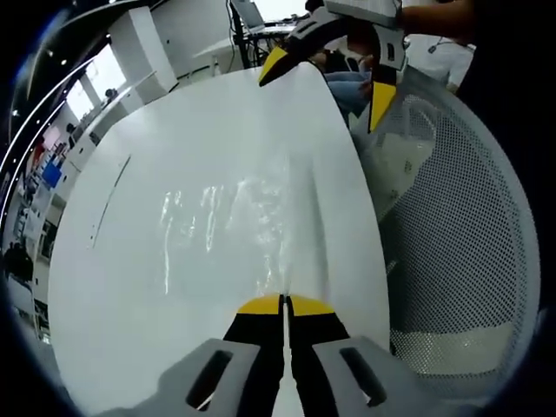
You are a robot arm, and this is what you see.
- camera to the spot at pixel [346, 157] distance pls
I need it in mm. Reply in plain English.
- I'd say 275 mm.
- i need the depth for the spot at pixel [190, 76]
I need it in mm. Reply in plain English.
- About 3169 mm.
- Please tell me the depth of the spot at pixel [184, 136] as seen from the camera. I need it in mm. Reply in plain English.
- It's 373 mm away.
